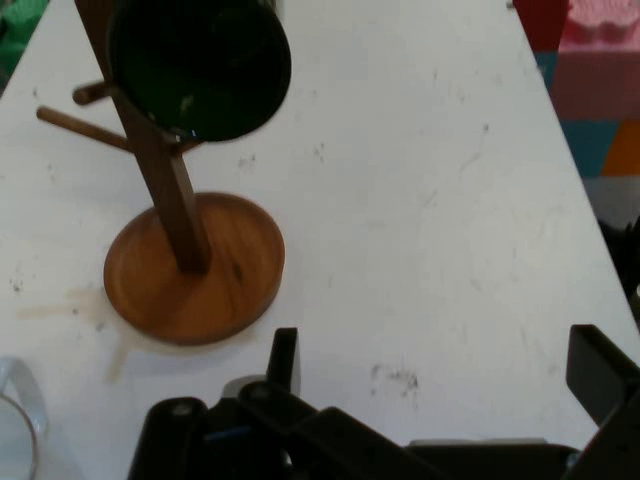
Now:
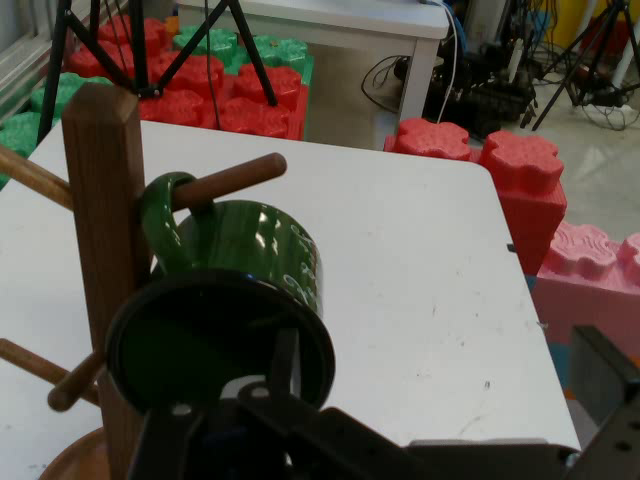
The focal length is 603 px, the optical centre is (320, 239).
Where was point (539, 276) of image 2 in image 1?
[560, 51]
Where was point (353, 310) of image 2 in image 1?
[358, 90]
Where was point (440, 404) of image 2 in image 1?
[443, 149]
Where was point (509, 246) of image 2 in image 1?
[508, 4]
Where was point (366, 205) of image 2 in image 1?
out of view
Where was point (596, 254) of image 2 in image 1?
[617, 15]
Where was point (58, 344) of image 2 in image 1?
[105, 159]
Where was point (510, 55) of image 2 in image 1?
out of view
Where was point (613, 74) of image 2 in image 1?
out of view
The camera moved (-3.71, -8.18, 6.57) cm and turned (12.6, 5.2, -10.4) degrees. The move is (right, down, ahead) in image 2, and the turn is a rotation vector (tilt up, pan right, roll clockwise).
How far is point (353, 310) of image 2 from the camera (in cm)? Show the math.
Match in image 1: (358, 90)
Lens distortion: small
Without the rotation = (358, 90) rotated by (-12.6, -5.2, 10.4) degrees = (317, 229)
Disparity in y = 229 - 310 = -81 px
Pixels from centre = 229 - 239 = -10 px
Depth = (focal length * move down - pixels from centre * move ahead) / disparity = (603 * (-8.18) - (-10) * 6.57) / (-81) = (-4932.54 - (-65.7)) / (-81) = -4866.84 / (-81) = 60.1 cm
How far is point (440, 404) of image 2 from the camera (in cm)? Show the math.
Match in image 1: (443, 149)
Lens distortion: small
Without the rotation = (443, 149) rotated by (-12.6, -5.2, 10.4) degrees = (388, 300)
Disparity in y = 300 - 404 = -104 px
Pixels from centre = 300 - 239 = 61 px
Depth = (focal length * move down - pixels from centre * move ahead) / disparity = (603 * (-8.18) - 61 * 6.57) / (-104) = (-4932.54 - 400.77) / (-104) = -5333.31 / (-104) = 51.3 cm
